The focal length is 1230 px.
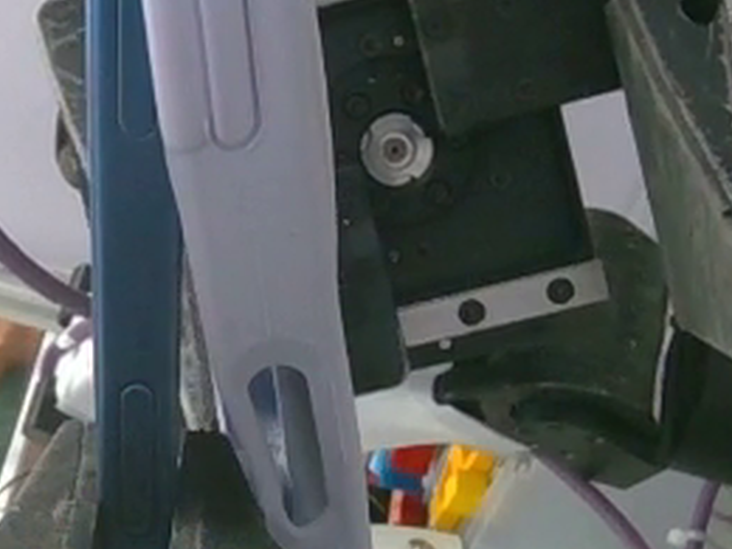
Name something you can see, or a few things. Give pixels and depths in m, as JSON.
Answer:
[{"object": "blue phone", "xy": [122, 192], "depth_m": 0.106}, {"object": "smooth lilac case", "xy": [237, 52], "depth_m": 0.099}]

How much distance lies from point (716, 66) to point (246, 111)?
153mm

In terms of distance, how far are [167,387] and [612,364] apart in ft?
1.140

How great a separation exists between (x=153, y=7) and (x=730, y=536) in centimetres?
51.0

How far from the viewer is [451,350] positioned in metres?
0.283

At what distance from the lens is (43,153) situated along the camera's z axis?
0.747 meters

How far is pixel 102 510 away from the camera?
0.360 feet

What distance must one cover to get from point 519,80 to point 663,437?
0.229m

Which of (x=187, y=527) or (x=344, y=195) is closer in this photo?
(x=187, y=527)

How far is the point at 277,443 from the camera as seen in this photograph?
113 mm

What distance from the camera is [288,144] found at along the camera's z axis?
102 mm

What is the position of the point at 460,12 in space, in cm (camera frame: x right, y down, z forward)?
(1.9, -5.6, 26.7)

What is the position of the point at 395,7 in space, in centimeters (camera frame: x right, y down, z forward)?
(0.5, -5.9, 27.3)

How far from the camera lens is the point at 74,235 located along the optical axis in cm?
77.8

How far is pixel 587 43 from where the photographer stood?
0.880ft

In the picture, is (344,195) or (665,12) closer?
(665,12)

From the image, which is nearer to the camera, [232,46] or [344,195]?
[232,46]

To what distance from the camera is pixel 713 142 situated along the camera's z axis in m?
0.221
